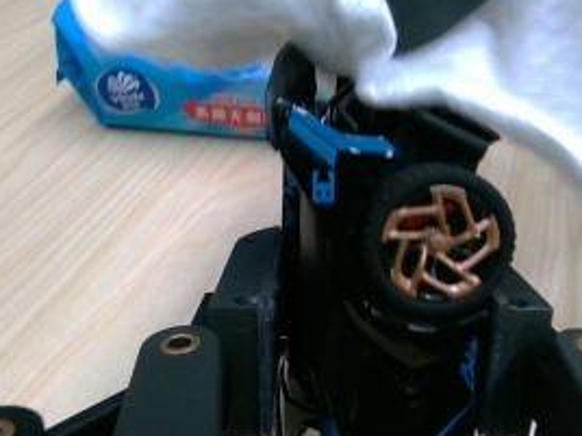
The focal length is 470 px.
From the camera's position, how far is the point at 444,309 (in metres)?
0.072

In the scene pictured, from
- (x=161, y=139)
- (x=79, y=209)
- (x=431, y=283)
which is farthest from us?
(x=161, y=139)

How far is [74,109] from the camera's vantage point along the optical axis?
1.020 ft

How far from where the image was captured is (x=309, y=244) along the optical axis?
8.2 cm

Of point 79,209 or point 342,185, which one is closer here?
point 342,185

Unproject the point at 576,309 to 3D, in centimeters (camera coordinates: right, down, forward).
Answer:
(13.3, 4.2, 21.0)

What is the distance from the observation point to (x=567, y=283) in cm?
22.0

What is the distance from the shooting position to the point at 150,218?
0.812 feet

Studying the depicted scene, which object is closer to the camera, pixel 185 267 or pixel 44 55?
pixel 185 267

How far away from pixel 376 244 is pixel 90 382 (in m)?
0.160

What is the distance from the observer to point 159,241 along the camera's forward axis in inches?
9.31

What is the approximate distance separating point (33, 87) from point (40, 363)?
8.26 inches

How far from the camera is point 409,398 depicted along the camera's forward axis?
2.95 inches

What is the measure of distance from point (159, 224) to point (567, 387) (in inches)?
8.34

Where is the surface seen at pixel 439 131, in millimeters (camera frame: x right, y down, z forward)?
(25, -15, 79)

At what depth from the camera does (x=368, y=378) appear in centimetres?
7.6

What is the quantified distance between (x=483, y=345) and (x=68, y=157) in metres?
0.266

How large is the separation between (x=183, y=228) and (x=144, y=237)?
1.9 centimetres

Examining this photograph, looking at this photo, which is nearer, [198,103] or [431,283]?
[431,283]

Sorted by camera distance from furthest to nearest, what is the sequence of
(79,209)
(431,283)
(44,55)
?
(44,55)
(79,209)
(431,283)

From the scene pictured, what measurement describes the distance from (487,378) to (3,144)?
30.1 centimetres

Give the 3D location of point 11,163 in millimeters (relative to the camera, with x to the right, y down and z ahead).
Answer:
(-157, -30, 275)

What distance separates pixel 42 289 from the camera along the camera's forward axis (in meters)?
0.217
